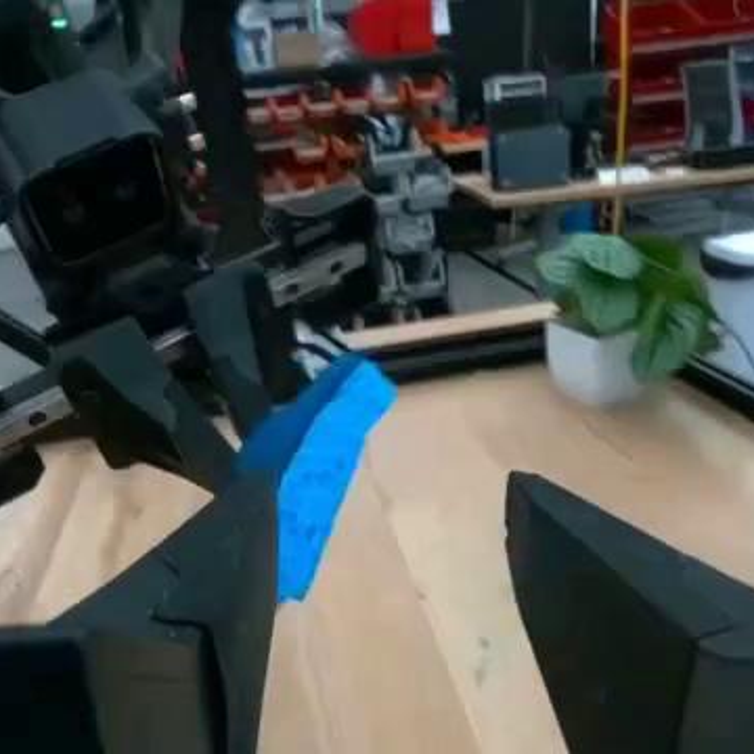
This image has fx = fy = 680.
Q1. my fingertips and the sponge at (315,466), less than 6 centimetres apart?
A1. yes

